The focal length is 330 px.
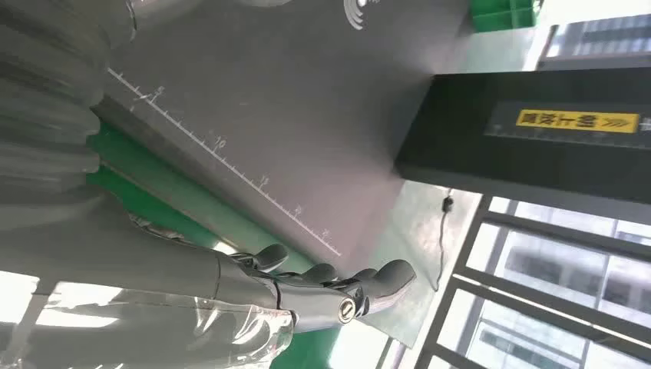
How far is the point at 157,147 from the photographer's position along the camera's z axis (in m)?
0.191

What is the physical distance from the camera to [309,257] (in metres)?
0.290

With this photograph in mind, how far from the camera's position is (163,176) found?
0.668 ft

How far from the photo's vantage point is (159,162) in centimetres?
20.1
